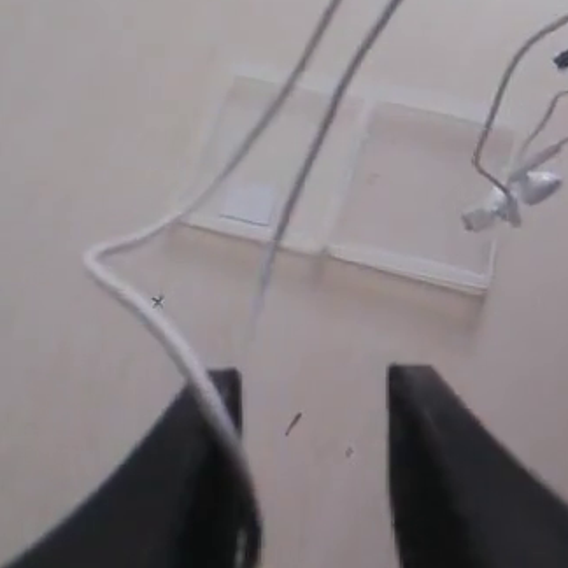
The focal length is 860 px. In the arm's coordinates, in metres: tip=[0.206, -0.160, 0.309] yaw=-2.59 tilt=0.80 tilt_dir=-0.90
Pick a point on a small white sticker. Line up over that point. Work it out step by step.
Small white sticker: pixel (251, 200)
Spot straight below the gripper: (383, 554)
Gap right in the image ≈ -0.072 m
Gap up in the image ≈ 0.196 m
Image right, in the arm's axes = (cos(yaw), sin(yaw)) = (cos(-2.59), sin(-2.59)) = (-0.852, -0.524)
Image up, in the arm's axes = (-sin(yaw), cos(yaw)) = (0.524, -0.852)
Move = gap right × image right + gap up × image up = -0.072 × (-0.852, -0.524) + 0.196 × (0.524, -0.852) = (0.164, -0.129) m
Target = tip + move = (0.206, -0.160) + (0.164, -0.129) = (0.370, -0.289) m
Distance to move = √(0.164² + (-0.129)²) = 0.209 m
Lined up to begin with (within 0.02 m)? 0.209 ≥ 0.02, so no
